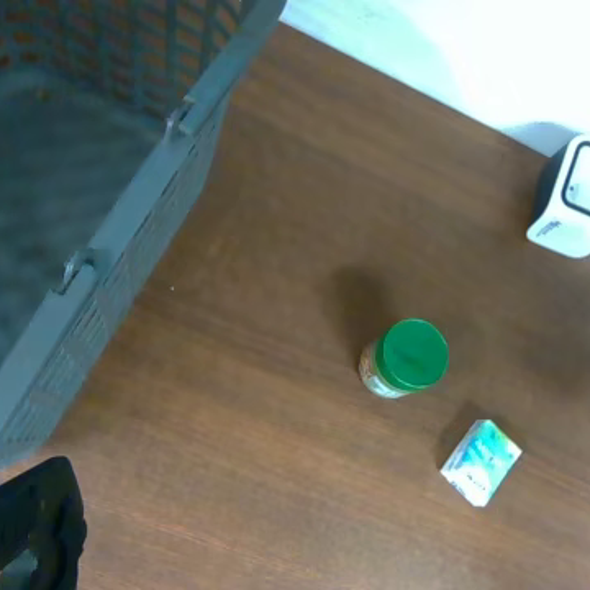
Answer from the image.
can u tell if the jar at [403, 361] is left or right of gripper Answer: Pretty sure it's right.
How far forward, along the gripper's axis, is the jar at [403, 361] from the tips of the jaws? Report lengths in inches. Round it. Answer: About 14 in along the axis.
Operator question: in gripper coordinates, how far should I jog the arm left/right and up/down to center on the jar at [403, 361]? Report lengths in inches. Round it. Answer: Move the gripper 2 in right and 8 in down.
